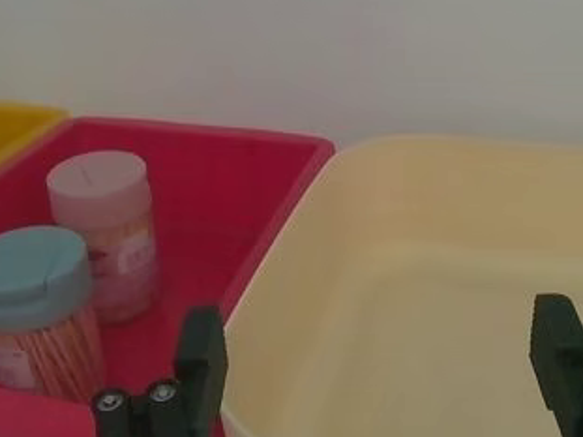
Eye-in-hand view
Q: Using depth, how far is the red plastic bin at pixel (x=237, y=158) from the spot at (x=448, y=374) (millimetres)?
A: Best guess: 183 millimeters.
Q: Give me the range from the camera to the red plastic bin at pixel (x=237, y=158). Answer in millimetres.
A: It's roughly 457 millimeters from the lens.
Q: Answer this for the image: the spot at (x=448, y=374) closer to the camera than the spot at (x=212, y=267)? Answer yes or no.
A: yes
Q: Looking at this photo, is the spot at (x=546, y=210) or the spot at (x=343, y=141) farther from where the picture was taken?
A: The spot at (x=343, y=141) is the farther one.
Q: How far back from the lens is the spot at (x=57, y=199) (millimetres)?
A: I'd estimate 373 millimeters.
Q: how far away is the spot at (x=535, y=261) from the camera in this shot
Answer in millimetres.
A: It's roughly 433 millimeters from the lens.
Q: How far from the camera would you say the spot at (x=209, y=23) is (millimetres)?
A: 538 millimeters from the camera.
